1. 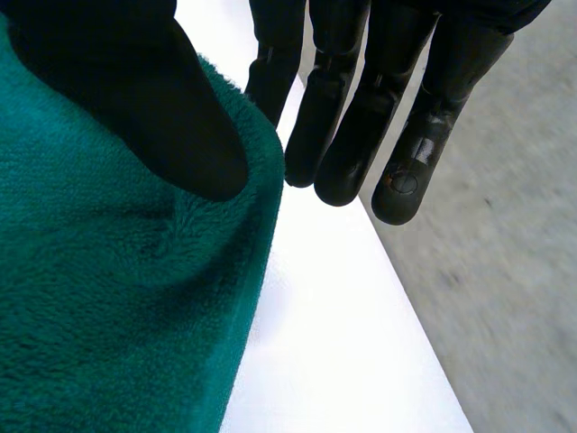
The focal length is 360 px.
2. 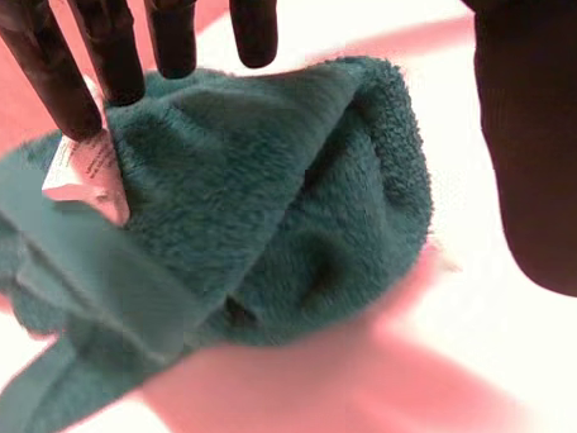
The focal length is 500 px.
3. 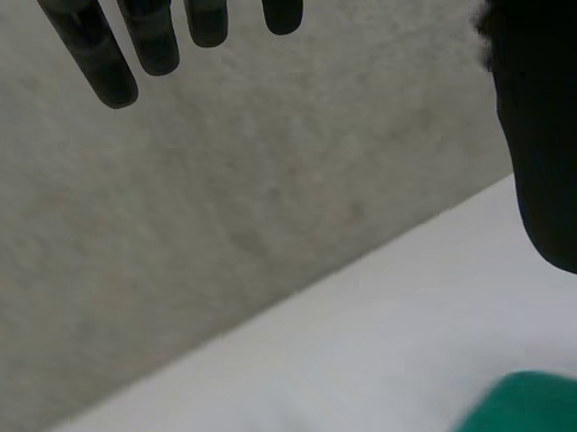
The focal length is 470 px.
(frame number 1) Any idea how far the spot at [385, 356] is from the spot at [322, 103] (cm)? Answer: ~40.1 cm
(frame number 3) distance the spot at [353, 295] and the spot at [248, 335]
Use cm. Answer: About 15.1 cm, straight-line.
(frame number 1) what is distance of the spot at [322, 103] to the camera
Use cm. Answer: Maybe 15.0 cm.
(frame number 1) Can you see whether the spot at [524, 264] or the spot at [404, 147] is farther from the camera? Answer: The spot at [524, 264].
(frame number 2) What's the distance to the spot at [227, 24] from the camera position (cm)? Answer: 80.2 cm, roughly.
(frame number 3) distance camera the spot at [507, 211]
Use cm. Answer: The camera is 69.7 cm from the spot at [507, 211].
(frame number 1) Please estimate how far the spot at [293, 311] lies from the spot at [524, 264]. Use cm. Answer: approx 33.1 cm
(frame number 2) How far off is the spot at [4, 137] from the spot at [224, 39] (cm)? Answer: roughly 34.4 cm
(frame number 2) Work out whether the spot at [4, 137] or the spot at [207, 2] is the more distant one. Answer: I'd go with the spot at [207, 2].
